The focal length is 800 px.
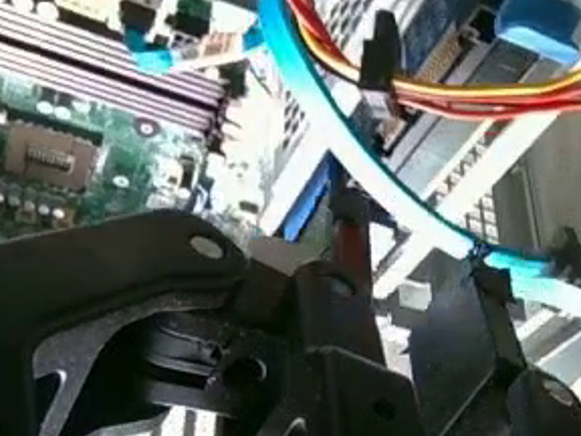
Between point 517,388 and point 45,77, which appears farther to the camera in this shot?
point 45,77

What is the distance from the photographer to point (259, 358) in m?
0.110

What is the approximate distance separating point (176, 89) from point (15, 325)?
0.286 m

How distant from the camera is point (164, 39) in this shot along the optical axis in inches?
13.43

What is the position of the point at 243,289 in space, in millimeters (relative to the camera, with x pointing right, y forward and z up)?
(-6, 111, -10)

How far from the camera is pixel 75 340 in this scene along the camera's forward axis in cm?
8.8

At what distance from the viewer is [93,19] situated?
33.7cm

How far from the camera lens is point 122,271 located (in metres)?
0.097

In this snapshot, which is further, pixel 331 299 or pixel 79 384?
pixel 331 299

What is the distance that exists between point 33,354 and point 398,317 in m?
0.178

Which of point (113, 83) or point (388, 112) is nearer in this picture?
point (388, 112)

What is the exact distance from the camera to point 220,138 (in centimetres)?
38.1

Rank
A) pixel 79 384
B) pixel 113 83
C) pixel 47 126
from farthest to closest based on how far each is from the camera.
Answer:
pixel 47 126 → pixel 113 83 → pixel 79 384

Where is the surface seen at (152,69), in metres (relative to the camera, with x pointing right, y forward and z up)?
(-0.049, 0.300, 0.052)

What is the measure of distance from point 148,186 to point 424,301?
206 millimetres

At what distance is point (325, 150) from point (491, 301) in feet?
0.250

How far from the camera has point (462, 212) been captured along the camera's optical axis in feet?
0.690

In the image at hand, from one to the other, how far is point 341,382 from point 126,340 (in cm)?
3.0

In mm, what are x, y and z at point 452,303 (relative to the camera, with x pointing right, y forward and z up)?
(31, 147, -16)

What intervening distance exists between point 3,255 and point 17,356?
0.056 feet

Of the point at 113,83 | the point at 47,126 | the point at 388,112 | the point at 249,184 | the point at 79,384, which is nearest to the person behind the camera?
the point at 79,384

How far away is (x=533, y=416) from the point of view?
10.9 cm

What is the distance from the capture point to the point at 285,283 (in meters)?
0.116
